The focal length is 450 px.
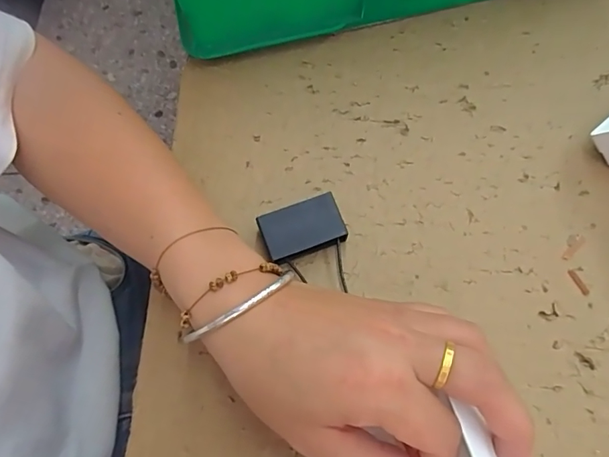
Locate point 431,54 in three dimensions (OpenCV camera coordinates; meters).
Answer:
(0.095, -0.130, 0.334)

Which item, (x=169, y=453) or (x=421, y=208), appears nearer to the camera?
(x=169, y=453)

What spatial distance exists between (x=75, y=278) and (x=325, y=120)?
0.701 ft

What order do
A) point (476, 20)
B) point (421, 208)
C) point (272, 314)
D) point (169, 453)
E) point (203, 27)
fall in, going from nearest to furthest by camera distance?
1. point (272, 314)
2. point (169, 453)
3. point (421, 208)
4. point (203, 27)
5. point (476, 20)

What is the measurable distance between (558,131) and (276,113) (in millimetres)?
192

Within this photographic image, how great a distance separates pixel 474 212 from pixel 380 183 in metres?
0.06

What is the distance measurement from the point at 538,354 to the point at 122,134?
25.6 cm

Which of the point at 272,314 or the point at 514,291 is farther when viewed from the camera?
the point at 514,291

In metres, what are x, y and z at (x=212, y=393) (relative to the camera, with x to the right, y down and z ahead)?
(-0.049, 0.088, 0.238)

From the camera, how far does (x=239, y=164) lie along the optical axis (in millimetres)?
298

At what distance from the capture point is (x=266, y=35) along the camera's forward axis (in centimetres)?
32.4

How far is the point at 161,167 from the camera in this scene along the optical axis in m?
0.24

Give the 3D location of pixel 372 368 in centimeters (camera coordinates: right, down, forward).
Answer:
(2.5, 5.2, 16.7)

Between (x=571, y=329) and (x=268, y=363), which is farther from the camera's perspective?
(x=571, y=329)

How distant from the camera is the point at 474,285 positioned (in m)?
0.26

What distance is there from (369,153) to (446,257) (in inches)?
3.37

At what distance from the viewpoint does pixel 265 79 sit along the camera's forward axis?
12.95 inches

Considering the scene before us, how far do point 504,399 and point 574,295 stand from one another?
117mm

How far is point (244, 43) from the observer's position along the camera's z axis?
323 mm

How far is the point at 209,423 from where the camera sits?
23.2cm

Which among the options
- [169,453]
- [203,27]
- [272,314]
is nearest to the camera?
[272,314]

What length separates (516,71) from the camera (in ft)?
1.06

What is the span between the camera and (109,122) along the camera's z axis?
24.9cm
